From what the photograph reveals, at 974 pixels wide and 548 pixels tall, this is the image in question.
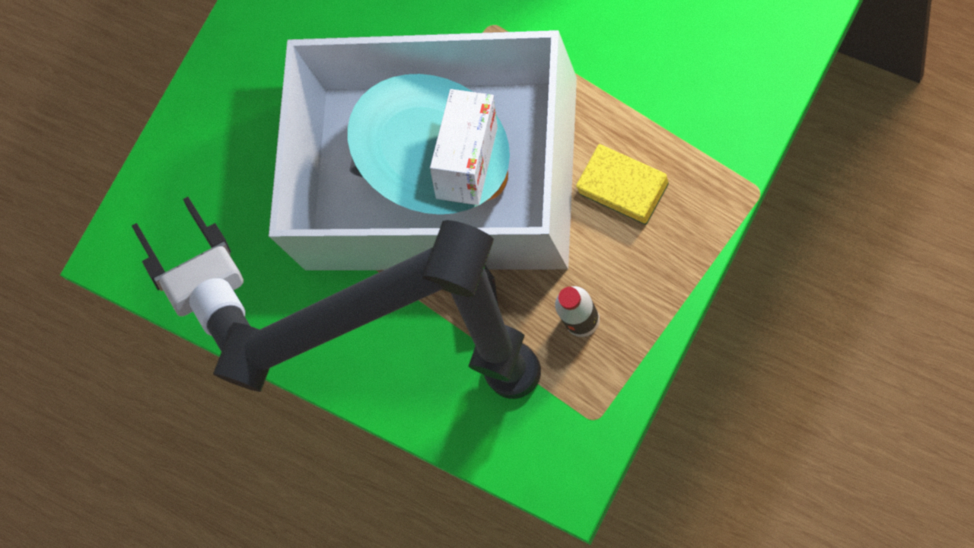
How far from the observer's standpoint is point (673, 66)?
251.8 centimetres

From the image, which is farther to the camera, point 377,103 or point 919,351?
point 919,351

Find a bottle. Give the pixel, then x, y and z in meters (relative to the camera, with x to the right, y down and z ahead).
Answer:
(577, 311), at (0.124, 0.052, 2.335)

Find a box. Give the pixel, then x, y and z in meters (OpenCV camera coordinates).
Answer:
(464, 147), at (-0.031, -0.174, 2.320)

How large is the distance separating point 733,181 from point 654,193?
11.9cm

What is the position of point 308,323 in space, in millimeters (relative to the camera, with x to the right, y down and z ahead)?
(-203, 56, 1924)

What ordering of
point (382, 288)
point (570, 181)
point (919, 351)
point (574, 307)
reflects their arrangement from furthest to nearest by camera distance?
point (919, 351) → point (570, 181) → point (574, 307) → point (382, 288)

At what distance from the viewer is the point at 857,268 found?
10.862ft

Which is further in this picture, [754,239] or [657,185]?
[754,239]

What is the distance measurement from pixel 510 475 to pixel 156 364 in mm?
1374

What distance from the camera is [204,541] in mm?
3424

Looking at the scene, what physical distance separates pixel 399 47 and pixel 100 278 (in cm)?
59.8

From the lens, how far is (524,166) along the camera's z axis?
2517mm

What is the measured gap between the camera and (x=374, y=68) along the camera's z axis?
8.300ft

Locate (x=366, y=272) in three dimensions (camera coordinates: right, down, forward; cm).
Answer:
(-18.0, -0.2, 252.4)

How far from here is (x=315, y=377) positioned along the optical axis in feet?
8.182

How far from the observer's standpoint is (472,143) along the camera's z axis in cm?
232.2

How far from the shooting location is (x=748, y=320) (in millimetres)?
3326

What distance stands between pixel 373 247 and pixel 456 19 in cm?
42.5
